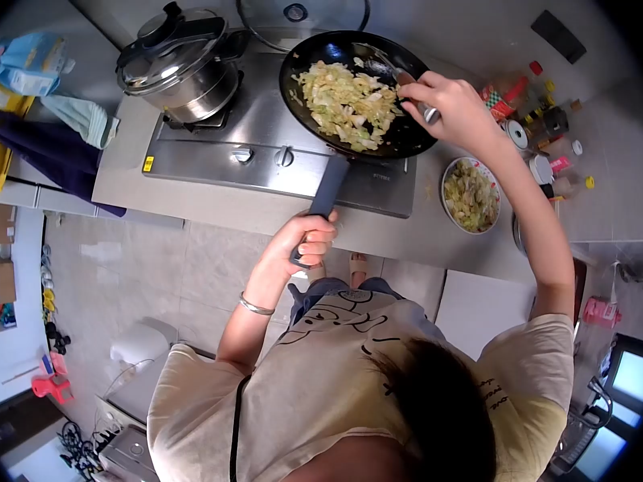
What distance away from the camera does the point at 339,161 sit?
36.8 cm

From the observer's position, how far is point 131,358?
97.8 cm

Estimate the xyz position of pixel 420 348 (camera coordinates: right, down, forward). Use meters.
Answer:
(0.106, 0.113, 0.228)

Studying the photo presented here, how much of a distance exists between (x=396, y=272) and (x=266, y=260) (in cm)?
128.1

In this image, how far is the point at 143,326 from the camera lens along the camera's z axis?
4.440 feet

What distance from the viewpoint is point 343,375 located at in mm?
216

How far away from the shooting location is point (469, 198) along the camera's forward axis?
20.02 inches

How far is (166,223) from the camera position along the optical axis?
139.4cm

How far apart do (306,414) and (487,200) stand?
609mm

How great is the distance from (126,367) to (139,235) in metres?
0.931

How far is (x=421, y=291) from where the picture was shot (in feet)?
4.956

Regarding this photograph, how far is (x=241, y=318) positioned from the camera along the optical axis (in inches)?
13.55

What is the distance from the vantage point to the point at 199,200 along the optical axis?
0.540 m

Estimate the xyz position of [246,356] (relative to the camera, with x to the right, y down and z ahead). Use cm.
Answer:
(-11.5, 18.2, 34.3)

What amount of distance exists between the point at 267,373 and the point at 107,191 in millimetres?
783

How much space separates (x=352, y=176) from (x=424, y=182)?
0.186m

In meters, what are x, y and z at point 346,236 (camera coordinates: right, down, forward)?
(0.055, -0.009, 0.543)

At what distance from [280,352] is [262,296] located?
98mm
